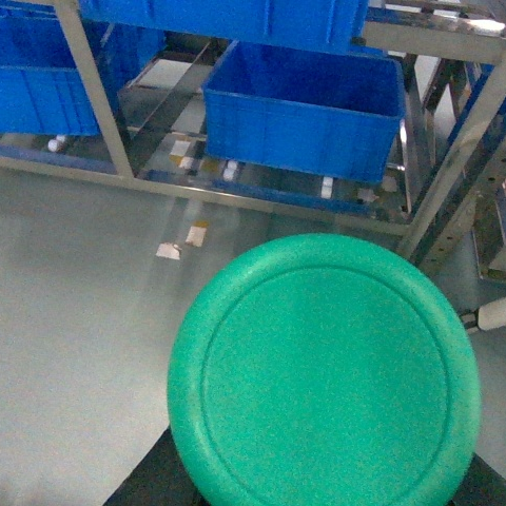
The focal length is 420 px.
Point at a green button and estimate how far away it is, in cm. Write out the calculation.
Position in the image: (325, 389)
Endpoints: (170, 370), (477, 370)
Apparent size = 477 - 170 = 307 px
Physical size ≈ 4.8 cm
Distance from the camera = focal length · physical size / apparent size = 420 · 4.8 / 307 = 6.6 cm
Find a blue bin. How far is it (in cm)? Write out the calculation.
Position in the image: (325, 129)
Endpoints: (205, 101), (399, 122)
Apparent size = √((399 - 205)² + (122 - 101)²) = 195 px
Physical size ≈ 40.2 cm
Distance from the camera = focal length · physical size / apparent size = 420 · 40.2 / 195 = 86.6 cm
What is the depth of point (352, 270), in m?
0.068
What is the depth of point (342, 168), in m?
0.944
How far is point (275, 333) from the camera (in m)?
0.068
